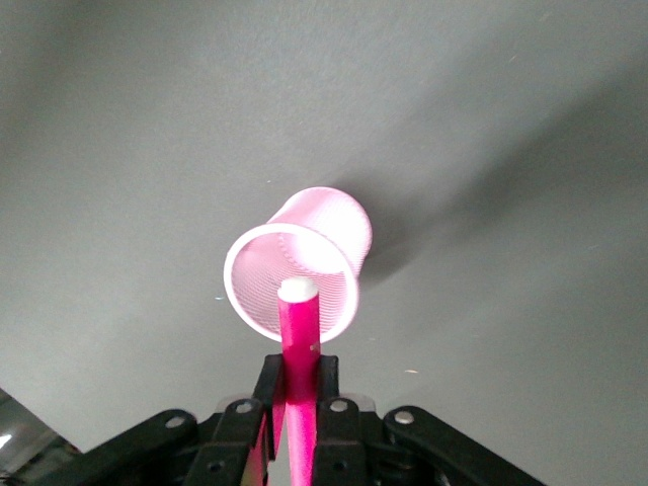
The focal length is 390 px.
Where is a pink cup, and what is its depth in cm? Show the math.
Location: (316, 238)
Opposite edges: (231, 249), (357, 275)
Size in the image = sqrt((357 - 231)^2 + (275 - 249)^2) = 129 px
True size ≈ 8.2 cm
Depth = focal length * true size / size in the image = 390 * 8.2 / 129 = 24.8 cm
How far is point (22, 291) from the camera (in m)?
0.457
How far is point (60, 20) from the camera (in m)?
0.313
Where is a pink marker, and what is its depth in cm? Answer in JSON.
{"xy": [298, 294], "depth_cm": 13.3}
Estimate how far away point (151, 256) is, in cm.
39.1
